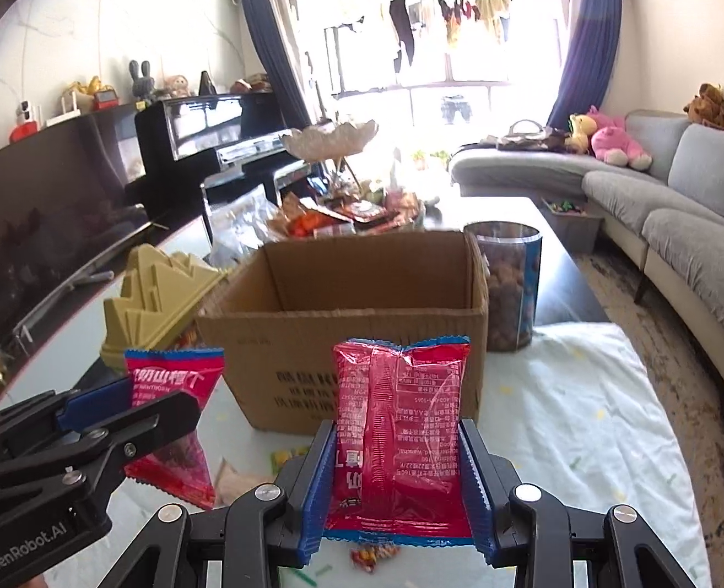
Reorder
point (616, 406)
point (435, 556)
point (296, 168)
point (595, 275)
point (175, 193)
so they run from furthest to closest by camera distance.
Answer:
1. point (296, 168)
2. point (175, 193)
3. point (595, 275)
4. point (616, 406)
5. point (435, 556)

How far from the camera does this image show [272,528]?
0.060 metres

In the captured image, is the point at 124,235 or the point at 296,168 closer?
the point at 124,235

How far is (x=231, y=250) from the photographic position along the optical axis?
1.865 feet

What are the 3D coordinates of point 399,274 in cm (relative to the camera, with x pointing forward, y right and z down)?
(36.3, 4.0, -2.1)

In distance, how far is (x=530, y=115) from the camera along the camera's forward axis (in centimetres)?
316.0

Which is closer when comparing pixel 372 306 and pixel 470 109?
pixel 372 306

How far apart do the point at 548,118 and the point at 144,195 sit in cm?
282.7

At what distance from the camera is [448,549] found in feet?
0.641

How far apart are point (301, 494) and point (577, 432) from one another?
304 mm

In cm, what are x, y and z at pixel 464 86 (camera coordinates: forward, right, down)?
(341.1, 114.1, -254.7)

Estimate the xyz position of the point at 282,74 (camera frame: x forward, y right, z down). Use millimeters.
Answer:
(2297, -679, -1805)

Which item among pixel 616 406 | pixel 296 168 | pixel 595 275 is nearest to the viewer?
pixel 616 406

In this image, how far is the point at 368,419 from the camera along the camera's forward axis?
10.6cm

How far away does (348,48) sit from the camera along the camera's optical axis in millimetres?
3417

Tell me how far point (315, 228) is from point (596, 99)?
2.699 meters

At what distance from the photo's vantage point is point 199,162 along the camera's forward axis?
1511 millimetres

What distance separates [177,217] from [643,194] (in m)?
2.261

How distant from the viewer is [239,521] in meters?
0.057

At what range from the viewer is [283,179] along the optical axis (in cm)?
205.5

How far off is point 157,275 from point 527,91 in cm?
404.0

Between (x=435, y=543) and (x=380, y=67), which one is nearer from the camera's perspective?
(x=435, y=543)

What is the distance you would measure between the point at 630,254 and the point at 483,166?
925mm
